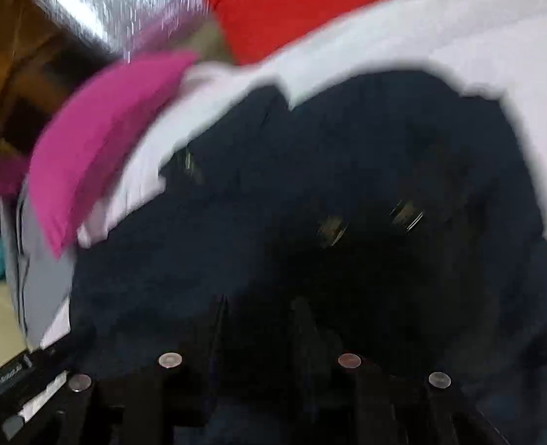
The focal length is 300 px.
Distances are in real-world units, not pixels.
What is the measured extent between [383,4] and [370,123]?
0.346 m

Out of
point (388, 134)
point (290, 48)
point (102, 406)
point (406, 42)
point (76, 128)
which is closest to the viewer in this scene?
point (102, 406)

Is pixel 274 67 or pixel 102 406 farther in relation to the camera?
pixel 274 67

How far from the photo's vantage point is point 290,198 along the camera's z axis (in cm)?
20.6

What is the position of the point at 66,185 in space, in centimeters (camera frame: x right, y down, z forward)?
(-30.9, -5.5, 37.8)

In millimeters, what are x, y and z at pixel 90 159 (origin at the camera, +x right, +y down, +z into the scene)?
(-267, -92, 380)

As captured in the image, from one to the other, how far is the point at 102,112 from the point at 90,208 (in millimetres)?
165

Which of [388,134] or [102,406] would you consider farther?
[388,134]

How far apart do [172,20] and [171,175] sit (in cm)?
63.3

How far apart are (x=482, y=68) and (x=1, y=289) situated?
3.116 ft

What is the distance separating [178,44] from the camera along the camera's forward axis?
28.43 inches

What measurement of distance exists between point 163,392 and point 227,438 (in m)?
0.117

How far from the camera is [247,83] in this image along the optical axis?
44.4 centimetres

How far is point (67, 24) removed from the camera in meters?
0.602

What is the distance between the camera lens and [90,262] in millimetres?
340

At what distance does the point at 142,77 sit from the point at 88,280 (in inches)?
11.43

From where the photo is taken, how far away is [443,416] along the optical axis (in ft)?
0.177

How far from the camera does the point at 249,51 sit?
515 millimetres

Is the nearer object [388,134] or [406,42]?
[388,134]

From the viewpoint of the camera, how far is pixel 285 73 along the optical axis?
395 mm

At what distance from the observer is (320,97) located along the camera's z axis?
0.791ft

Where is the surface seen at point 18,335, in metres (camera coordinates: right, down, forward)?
(-0.586, 0.267, 0.485)

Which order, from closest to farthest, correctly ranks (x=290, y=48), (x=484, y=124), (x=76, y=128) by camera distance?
(x=484, y=124)
(x=76, y=128)
(x=290, y=48)
